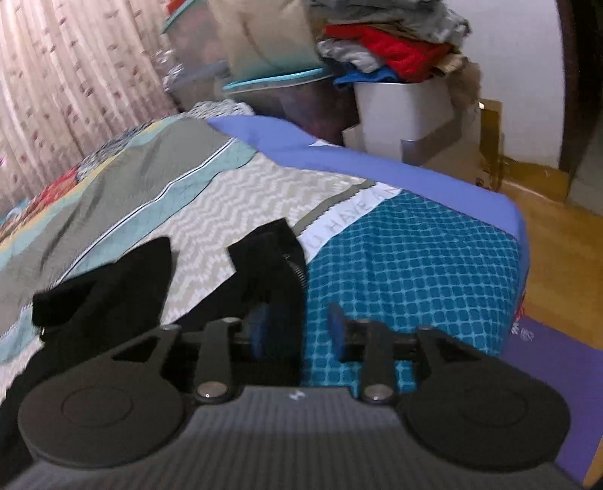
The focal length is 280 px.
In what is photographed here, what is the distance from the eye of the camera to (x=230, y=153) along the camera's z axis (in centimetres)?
58.0

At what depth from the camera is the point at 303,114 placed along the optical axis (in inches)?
23.21

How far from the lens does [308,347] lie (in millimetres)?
220

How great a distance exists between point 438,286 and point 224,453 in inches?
9.33

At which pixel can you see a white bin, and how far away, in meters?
(403, 116), 0.429 meters

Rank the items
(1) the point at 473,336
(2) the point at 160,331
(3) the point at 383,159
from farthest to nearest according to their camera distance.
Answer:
(3) the point at 383,159 → (1) the point at 473,336 → (2) the point at 160,331

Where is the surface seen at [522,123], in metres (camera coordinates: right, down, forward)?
(1.048, -0.543, 0.886)

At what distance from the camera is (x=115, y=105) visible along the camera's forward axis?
3.303 ft

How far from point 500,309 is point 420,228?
128mm

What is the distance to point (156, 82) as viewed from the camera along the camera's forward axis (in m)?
1.059

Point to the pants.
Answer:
(264,271)

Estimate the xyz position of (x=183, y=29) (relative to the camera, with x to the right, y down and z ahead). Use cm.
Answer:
(-44.6, -84.4, 80.9)

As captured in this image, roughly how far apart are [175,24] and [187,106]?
0.391 metres

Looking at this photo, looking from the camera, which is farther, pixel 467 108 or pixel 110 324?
pixel 467 108

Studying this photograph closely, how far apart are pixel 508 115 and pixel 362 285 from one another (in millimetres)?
1293

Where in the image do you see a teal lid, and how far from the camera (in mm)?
(276, 78), 547 mm

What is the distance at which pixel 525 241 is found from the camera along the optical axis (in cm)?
26.7

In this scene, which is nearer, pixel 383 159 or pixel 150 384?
pixel 150 384

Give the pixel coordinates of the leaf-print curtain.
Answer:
(75, 75)

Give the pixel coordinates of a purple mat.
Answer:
(547, 377)

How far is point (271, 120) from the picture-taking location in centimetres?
61.5

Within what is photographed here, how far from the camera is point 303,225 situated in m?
0.343
